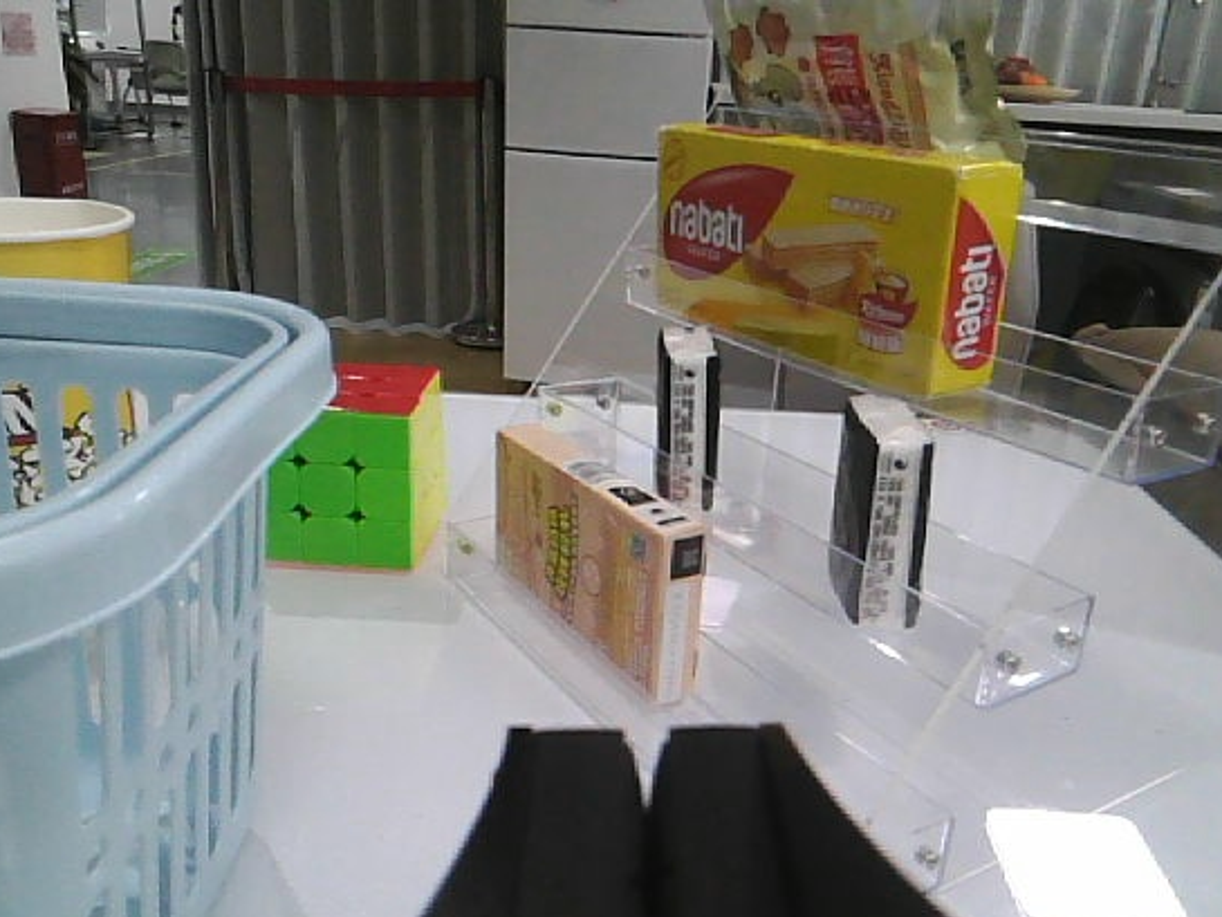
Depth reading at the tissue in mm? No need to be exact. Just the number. 398
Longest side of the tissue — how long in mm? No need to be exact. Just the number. 83
